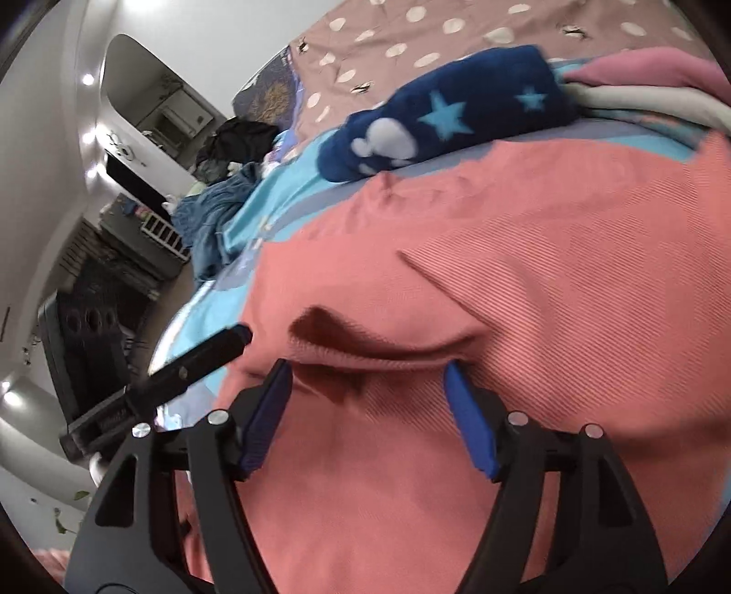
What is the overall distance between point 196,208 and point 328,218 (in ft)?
2.94

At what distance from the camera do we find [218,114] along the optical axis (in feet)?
9.27

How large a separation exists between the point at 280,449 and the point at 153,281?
502.0 centimetres

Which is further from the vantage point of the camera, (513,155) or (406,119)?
(406,119)

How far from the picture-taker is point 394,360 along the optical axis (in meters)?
0.14

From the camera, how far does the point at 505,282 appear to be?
0.440 ft

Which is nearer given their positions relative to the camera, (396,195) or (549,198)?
(549,198)

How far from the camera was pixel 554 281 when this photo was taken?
0.383ft

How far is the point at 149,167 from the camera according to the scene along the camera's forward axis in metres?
2.20

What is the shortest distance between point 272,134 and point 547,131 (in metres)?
1.08

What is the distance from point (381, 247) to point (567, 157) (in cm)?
15.2

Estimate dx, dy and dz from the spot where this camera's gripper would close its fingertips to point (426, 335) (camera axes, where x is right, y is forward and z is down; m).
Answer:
(0.028, 0.005, -0.014)

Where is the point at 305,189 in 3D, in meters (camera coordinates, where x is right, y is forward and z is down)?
(-0.143, 0.627, -0.237)

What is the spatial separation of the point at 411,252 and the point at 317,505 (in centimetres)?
16.7

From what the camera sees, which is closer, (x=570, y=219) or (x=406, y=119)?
(x=570, y=219)

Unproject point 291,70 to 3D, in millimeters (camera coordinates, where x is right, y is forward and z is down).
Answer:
(-316, 890, -930)

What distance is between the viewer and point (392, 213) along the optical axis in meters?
0.22

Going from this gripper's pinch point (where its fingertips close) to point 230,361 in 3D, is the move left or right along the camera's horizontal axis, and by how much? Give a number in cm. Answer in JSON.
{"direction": "left", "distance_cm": 7.7}

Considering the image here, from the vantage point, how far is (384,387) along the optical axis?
14.6cm

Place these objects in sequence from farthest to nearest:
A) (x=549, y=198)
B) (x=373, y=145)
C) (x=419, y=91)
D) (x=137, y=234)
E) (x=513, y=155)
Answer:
(x=137, y=234)
(x=373, y=145)
(x=419, y=91)
(x=513, y=155)
(x=549, y=198)

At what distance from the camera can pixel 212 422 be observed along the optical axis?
0.235 ft

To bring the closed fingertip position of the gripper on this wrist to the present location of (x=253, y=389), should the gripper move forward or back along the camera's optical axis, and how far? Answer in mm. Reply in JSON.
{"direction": "back", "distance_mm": 35}

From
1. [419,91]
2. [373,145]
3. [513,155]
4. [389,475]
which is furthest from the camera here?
[373,145]

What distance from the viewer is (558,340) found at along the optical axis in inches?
4.05

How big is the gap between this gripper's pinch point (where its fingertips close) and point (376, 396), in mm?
27

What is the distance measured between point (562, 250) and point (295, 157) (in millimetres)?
774

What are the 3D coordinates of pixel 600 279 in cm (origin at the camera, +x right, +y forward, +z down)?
(11.2, 10.0, -0.5)
